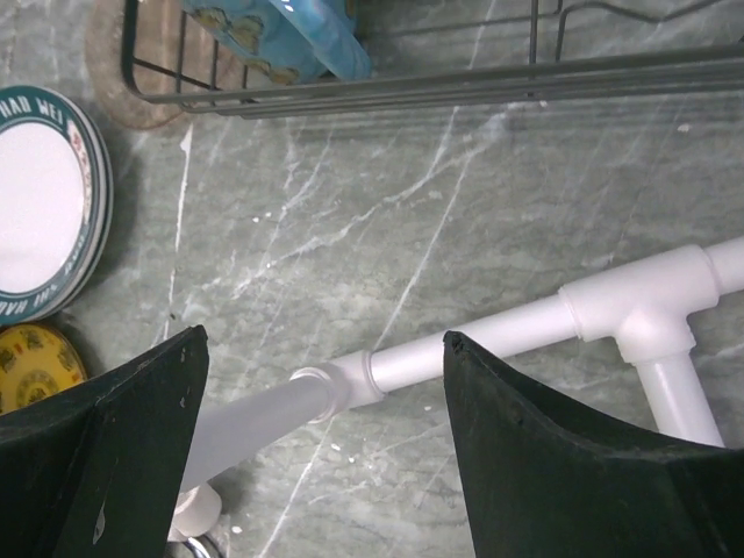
Work out how far the gripper fingertips are from the white pipe at <670, 378>. Measure in cm. Tell me briefly. About 19.9 centimetres straight-line.
how far in front of the tool tip is the dark yellow-centred plate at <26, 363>, along the approach
Measure in cm. Tell me briefly. About 14.5 centimetres along the axis.
teleop check: sideways distance from claw to the dark yellow-centred plate in cm? Answer in a sentence. It comes to 27.6 centimetres left.
Straight-line distance, gripper fingertips to the dish rack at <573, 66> in cm? Answer in a sentence. I'd put it at 16.5 centimetres.
